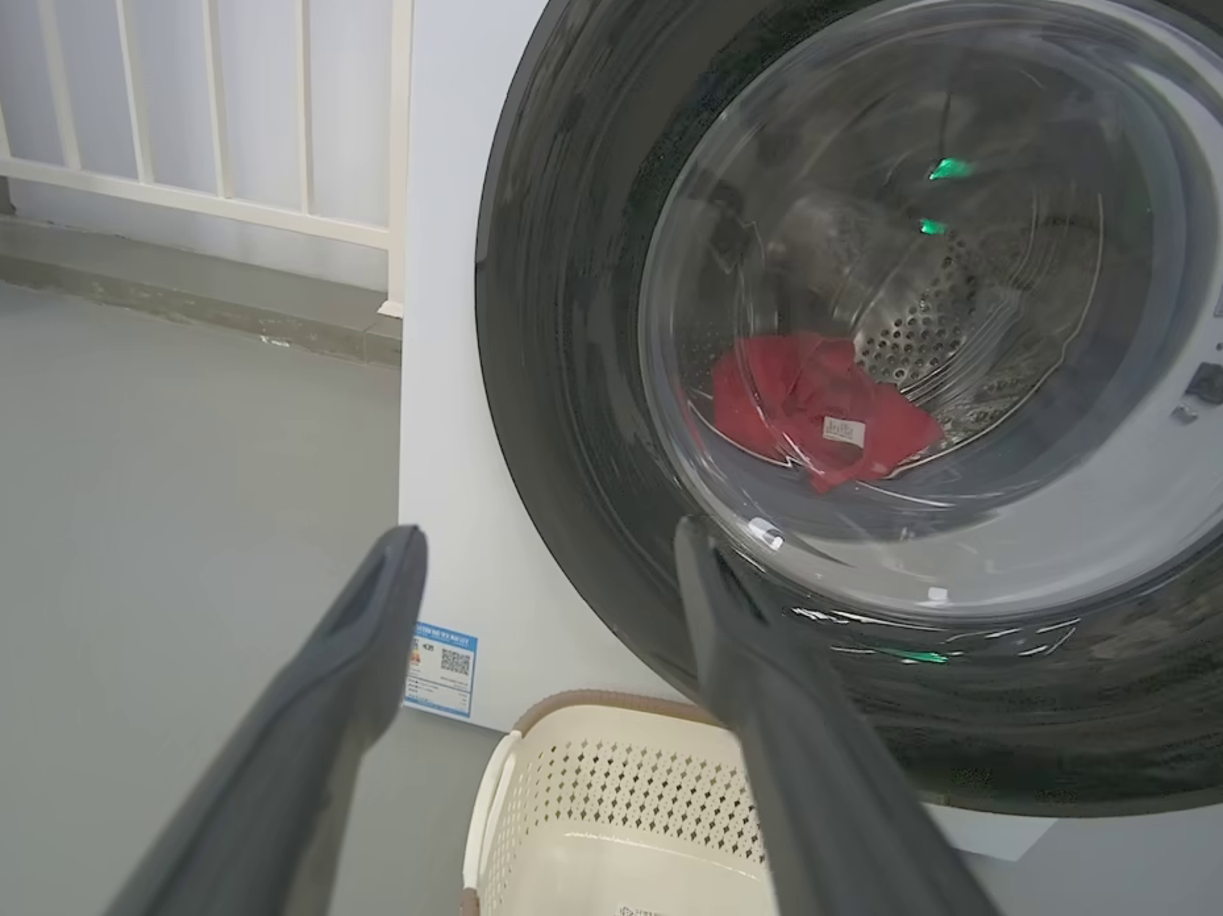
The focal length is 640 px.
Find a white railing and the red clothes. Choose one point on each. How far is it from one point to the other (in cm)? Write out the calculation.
White railing: pixel (137, 190), depth ≈ 107.8 cm
Red clothes: pixel (823, 409), depth ≈ 47.4 cm
Gap in the image plane ≈ 102.3 cm
Depth gap = 107.8 − 47.4 = 60.4 cm
Straight-line distance = √(gap in the image plane² + depth gap²) = √(102.3² + 60.4²) = 118.8 cm
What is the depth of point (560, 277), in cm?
35.1
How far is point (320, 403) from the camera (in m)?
1.019
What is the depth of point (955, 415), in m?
0.440
